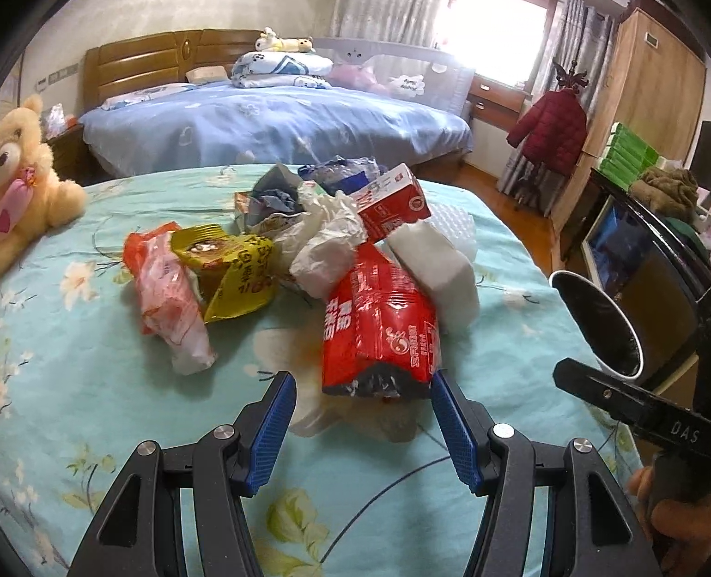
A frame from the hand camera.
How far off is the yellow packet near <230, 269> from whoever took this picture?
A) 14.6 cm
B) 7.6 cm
A
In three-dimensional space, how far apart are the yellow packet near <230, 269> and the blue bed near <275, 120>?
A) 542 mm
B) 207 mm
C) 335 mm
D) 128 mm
A
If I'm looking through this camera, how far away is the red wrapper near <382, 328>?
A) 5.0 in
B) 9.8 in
A
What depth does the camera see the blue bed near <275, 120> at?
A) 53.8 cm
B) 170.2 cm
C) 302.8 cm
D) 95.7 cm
A
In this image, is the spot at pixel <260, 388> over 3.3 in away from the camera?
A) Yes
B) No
A
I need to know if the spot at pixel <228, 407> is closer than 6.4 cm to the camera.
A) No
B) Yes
A
